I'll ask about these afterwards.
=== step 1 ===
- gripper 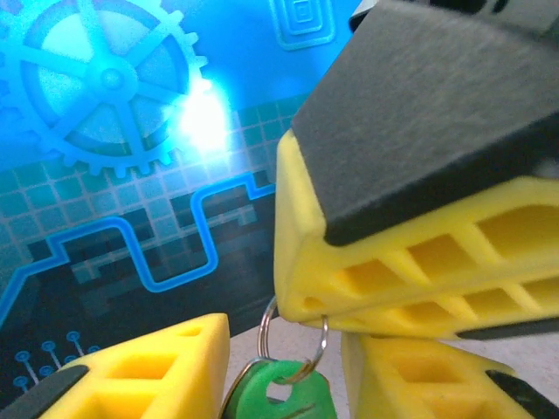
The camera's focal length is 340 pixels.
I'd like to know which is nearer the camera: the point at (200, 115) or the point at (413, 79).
The point at (413, 79)
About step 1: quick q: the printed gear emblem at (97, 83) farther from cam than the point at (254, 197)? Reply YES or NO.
NO
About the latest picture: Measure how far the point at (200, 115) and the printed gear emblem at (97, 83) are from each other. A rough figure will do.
0.16 metres
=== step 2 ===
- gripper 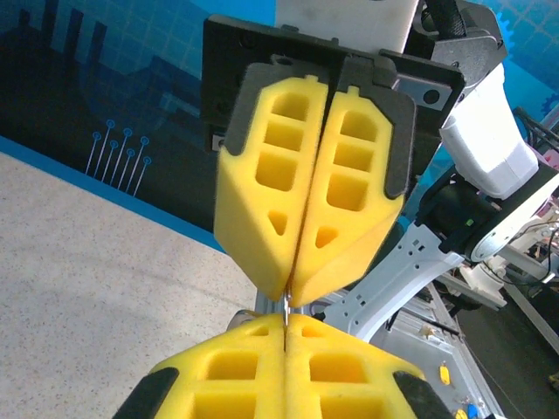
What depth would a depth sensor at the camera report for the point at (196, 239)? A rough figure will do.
0.74 metres
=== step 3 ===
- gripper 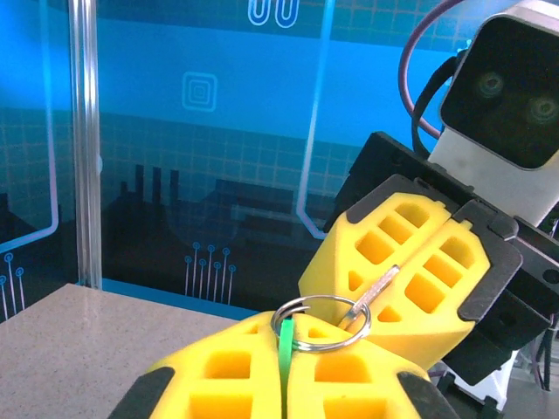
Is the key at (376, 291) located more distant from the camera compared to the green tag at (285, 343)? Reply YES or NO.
YES
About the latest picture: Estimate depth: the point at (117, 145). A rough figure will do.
0.77 metres
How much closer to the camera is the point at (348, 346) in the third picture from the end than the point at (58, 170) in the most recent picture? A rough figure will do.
0.63 metres
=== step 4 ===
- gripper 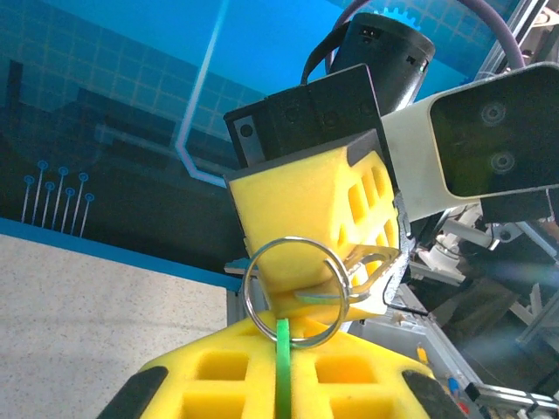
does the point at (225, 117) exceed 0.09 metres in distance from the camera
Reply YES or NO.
YES
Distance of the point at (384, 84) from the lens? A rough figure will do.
0.20 metres
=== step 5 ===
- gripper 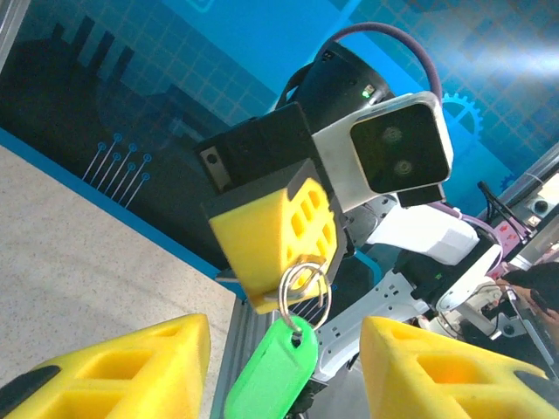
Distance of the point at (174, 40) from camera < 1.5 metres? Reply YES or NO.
YES
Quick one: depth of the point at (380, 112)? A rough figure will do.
0.17 metres
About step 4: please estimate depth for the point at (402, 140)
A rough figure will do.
0.14 metres
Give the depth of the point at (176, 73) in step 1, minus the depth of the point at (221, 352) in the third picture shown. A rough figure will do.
0.46 metres
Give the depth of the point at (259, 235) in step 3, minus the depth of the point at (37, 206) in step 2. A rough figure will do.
0.17 metres
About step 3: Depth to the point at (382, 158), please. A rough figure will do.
0.15 metres
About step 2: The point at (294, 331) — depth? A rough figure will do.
0.08 metres
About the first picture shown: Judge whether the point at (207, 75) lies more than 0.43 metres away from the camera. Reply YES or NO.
YES
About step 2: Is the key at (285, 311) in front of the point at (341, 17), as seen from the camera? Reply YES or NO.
YES
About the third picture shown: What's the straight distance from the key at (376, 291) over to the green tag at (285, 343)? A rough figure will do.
0.03 metres
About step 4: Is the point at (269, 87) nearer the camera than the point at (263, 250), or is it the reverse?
The point at (263, 250)
